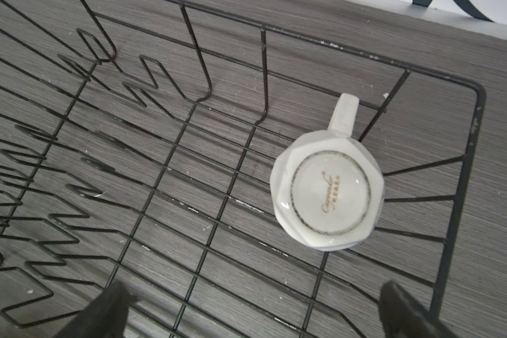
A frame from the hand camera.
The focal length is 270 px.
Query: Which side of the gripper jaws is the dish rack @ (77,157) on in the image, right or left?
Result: Left
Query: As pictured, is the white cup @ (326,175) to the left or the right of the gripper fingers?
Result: Right
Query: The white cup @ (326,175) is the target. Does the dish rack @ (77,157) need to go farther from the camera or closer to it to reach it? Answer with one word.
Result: Closer
